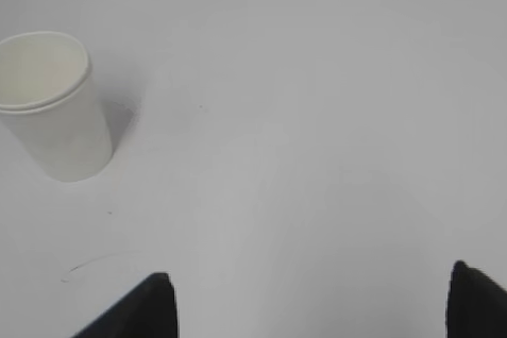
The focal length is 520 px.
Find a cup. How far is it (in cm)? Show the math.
Location: (33, 77)
Opposite edges: (21, 34), (59, 180)
Apparent size = √((59 - 21)² + (180 - 34)²) = 151 px
Physical size ≈ 10.4 cm
Distance from the camera = focal length × physical size / apparent size = 520 × 10.4 / 151 = 35.8 cm
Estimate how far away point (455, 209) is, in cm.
39.1
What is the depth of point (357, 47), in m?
0.50
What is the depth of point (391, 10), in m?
0.54
